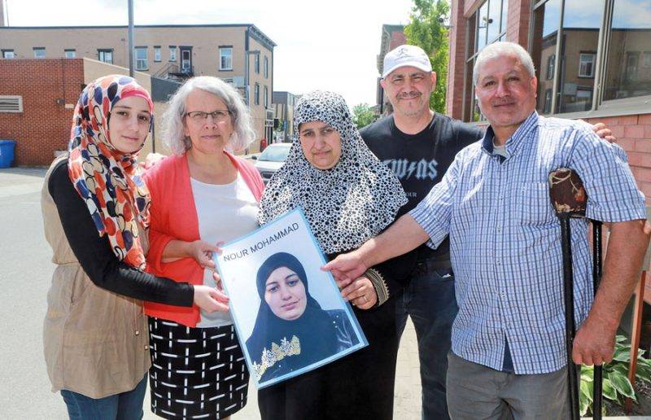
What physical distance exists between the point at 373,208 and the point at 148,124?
1.13 m

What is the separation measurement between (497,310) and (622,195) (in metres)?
0.65

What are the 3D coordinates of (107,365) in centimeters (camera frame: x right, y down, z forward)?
(-98, 70, 220)

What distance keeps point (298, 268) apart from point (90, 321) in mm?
959

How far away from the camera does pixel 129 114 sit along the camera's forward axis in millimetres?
2186

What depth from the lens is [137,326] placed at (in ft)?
7.79

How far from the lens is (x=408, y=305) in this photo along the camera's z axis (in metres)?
2.99

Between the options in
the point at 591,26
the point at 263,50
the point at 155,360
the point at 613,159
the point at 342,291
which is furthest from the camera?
the point at 263,50

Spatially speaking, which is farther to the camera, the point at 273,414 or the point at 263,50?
the point at 263,50

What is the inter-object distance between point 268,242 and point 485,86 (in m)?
1.17

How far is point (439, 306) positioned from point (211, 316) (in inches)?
51.5

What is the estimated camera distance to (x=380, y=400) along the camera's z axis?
7.73 feet

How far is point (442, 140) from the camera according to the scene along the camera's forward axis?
2.99 m

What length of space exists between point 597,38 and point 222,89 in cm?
372

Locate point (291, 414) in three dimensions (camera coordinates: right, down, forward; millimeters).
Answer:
(-153, 930, 2211)

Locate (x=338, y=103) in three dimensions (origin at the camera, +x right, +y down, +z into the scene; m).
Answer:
(0.06, -0.49, 2.26)

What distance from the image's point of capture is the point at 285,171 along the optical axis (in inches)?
93.0

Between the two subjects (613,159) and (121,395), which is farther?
(121,395)

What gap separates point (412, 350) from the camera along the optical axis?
15.2ft

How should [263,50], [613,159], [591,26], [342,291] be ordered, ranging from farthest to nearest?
1. [263,50]
2. [591,26]
3. [342,291]
4. [613,159]

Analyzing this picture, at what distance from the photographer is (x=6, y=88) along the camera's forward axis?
2327 centimetres

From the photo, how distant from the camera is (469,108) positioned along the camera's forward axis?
1089 cm

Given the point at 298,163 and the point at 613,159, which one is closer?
the point at 613,159
